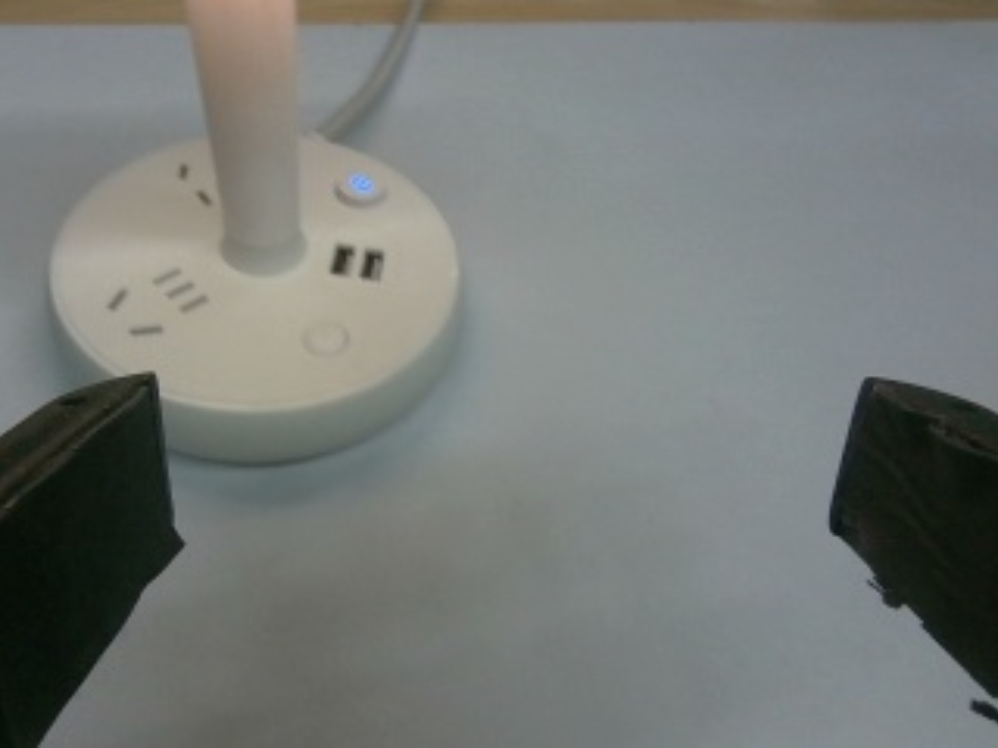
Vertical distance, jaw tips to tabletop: 7.9 cm.
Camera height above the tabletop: 17.3 cm.
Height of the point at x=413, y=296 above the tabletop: 3.0 cm.
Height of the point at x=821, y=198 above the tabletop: 0.0 cm.
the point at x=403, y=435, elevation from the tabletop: 0.0 cm.
